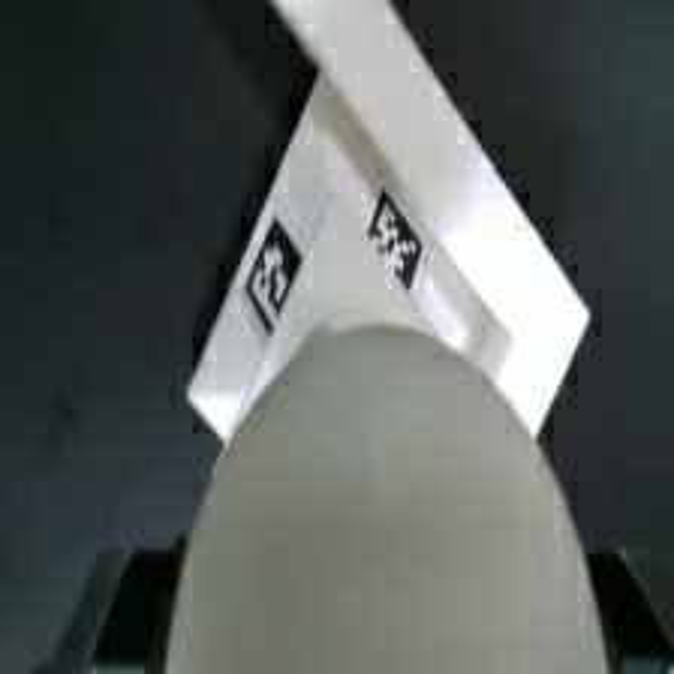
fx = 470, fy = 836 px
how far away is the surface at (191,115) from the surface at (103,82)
About 3.2 cm
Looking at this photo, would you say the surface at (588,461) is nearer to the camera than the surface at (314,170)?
No
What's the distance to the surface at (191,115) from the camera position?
About 18.1 cm
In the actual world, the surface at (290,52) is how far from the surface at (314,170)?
About 3.0 cm
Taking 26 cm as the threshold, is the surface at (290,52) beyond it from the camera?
No
